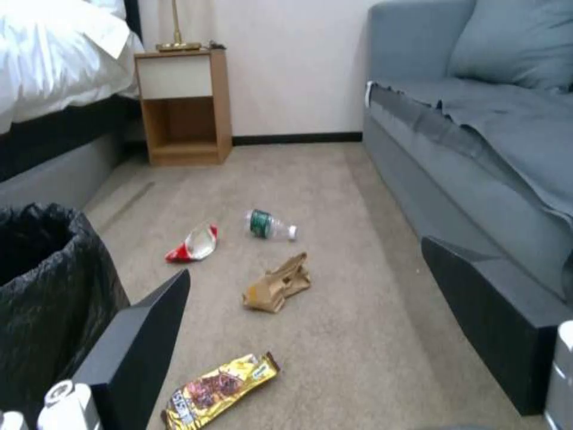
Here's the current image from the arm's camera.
### Give the depth of the surface at (66, 122) relative to the camera. Measure in cm. Just the number.
106.7

### Give the depth of the surface at (523, 323) relative to the camera. Measure in cm. Just the number.
7.7

### Give the depth of the snack wrapper at (218, 390) relative to the camera. Measure in cm. Just the number.
50.8

### Give the depth of the surface at (221, 287) relative to the camera. Measure in cm. Just the number.
75.4

### Give the depth of the surface at (255, 88) relative to the camera. Measure in cm. Just the number.
173.9

### Give the depth of the surface at (162, 266) relative to the camera. Measure in cm. Just the number.
84.1

